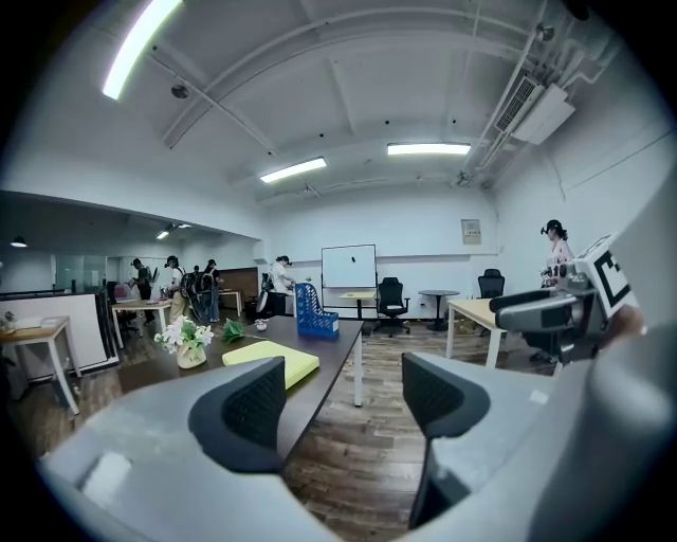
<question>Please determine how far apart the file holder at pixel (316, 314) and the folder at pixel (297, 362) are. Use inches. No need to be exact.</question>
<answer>It's about 15 in.</answer>
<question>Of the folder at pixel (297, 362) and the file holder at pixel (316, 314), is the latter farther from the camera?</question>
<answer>yep</answer>
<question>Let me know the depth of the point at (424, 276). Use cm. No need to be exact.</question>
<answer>Somewhere near 317 cm.</answer>
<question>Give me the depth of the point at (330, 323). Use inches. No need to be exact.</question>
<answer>Somewhere near 34 in.</answer>
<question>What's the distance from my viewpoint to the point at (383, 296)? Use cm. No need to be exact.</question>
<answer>I'd say 317 cm.</answer>
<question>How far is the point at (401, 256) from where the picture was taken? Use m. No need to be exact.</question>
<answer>Roughly 3.25 m from the viewpoint.</answer>
